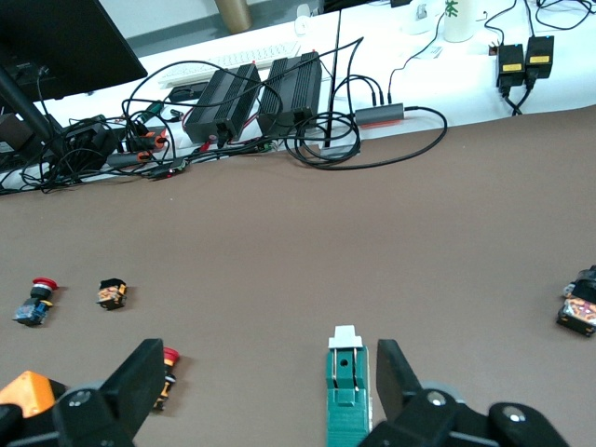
Camera distance of the spot at (264, 39) (mm)?
1174 mm
What's the depth to the spot at (205, 311) (mm)?
545 mm
Which sits closer to the camera, the spot at (325, 291) or the spot at (346, 341), in this frame?
the spot at (346, 341)
How far does the spot at (346, 341) sit from the spot at (166, 315) (mm)?
300 mm
